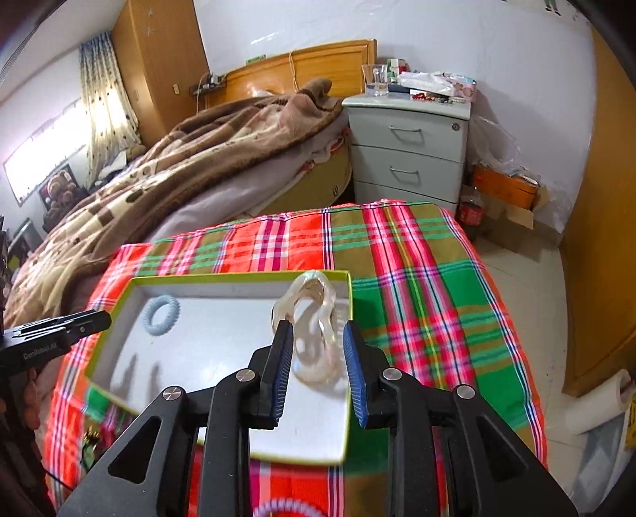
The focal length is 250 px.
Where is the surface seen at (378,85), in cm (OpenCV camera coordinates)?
(19.7, -57.3, 59.9)

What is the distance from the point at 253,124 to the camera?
2.877 ft

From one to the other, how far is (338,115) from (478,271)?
2.275 ft

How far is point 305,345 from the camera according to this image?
7.85 inches

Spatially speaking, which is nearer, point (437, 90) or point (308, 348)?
point (308, 348)

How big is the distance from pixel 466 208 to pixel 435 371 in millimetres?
830

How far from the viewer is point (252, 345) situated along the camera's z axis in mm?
206

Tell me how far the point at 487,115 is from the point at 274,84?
1157 mm

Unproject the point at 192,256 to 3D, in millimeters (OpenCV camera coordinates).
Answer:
(-173, -15, 311)

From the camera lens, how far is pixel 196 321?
0.761ft

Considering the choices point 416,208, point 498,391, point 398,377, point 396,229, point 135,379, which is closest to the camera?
point 398,377

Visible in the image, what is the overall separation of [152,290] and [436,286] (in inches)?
12.93

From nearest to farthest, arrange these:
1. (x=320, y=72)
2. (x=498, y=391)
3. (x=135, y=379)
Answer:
(x=498, y=391)
(x=135, y=379)
(x=320, y=72)

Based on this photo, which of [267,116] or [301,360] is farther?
[267,116]

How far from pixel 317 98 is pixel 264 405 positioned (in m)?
0.924

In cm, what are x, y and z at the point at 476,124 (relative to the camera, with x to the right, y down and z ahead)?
(59.8, -53.2, 65.2)

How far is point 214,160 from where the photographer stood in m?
0.554

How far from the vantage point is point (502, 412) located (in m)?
0.122

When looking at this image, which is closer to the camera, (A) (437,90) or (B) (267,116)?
(A) (437,90)

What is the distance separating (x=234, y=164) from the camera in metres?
0.541

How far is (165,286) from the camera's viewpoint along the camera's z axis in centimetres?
25.3

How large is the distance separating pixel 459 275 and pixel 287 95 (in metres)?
1.038

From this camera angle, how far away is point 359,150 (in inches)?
29.98
